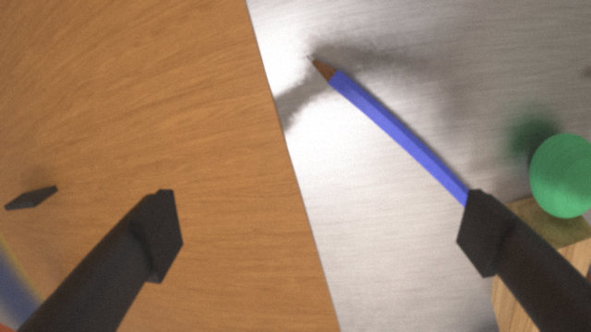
Q1. How far do you reckon the pencil at (392, 129) is from the ball at (562, 175)? Tell me briefly.
A1. approx 8.6 cm

Q2. Depth reading at the ball at (562, 175)? Tell me briefly.
A2. Depth: 9.6 cm.

Q3. What is the depth value of the pencil at (392, 129)? Tell me briefly.
A3. About 13.7 cm.

Q4. What distance separates point (243, 217) from the camera? Tell me briefly.
A4. Roughly 113.6 cm.

Q5. Depth reading at point (358, 29)? Tell me briefly.
A5. I'd say 12.9 cm.

Q6. Give me the depth of point (180, 197). Tell me briefly.
A6. The depth is 118.0 cm.

Q7. How do point (28, 204) and point (271, 105) compare, which is closer to the camera? Tell me briefly.
A7. Should be point (271, 105).

Q8. What distance is there between point (271, 105) and point (222, 314)? Tell me briefly.
A8. Best guess: 121.1 cm.

